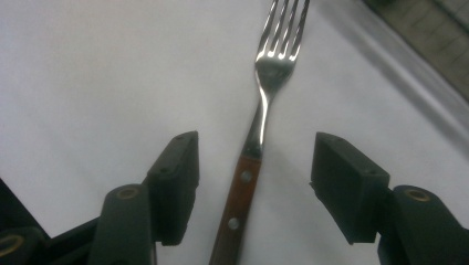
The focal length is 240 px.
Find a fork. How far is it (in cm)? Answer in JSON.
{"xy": [275, 57], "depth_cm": 15.0}
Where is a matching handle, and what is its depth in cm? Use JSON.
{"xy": [227, 247], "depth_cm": 14.3}
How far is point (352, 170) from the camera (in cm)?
7.6
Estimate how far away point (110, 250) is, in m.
0.05
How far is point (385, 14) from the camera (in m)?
0.14
